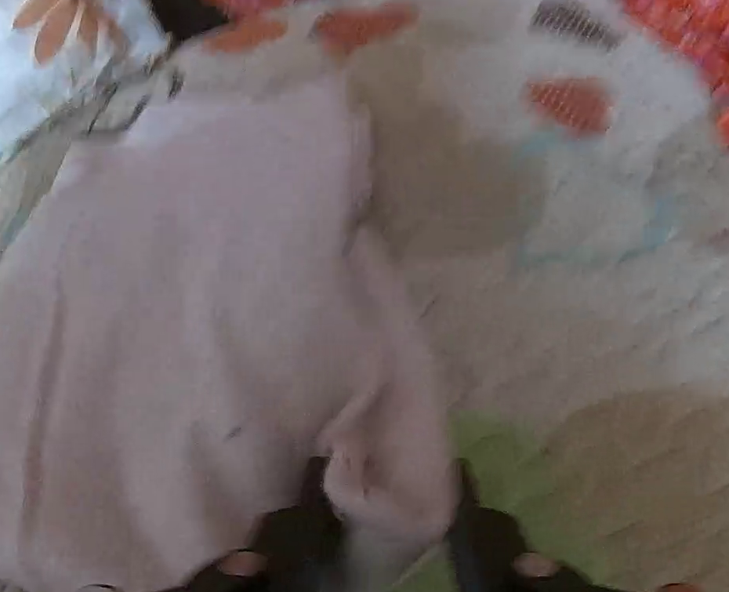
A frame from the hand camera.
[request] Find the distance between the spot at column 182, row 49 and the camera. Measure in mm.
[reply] Roughly 397 millimeters
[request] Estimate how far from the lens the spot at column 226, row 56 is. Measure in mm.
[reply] Roughly 359 millimeters
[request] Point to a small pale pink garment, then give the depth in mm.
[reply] column 189, row 324, 173 millimeters
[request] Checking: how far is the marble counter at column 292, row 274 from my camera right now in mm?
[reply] I don't see any marble counter in this image.
